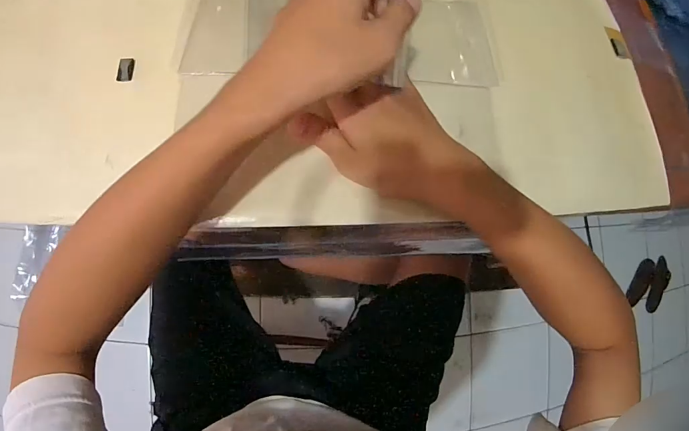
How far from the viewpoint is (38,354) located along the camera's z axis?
0.705ft

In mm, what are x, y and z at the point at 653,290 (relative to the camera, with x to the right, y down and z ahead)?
(1370, 355, 1421)

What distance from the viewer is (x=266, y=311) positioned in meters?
1.118

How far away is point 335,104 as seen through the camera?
0.313 metres

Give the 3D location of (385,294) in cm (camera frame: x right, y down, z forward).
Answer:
(6.7, 12.4, 64.8)

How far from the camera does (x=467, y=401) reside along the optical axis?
4.053 ft

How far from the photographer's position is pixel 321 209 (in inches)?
12.68

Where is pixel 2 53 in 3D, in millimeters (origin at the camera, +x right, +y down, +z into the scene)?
(-348, -162, 293)

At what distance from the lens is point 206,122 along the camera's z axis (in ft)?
0.708

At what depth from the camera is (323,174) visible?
1.092ft

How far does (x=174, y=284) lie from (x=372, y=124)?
43.0 cm

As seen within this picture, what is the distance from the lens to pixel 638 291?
1.389m

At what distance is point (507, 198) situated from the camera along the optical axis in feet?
1.009
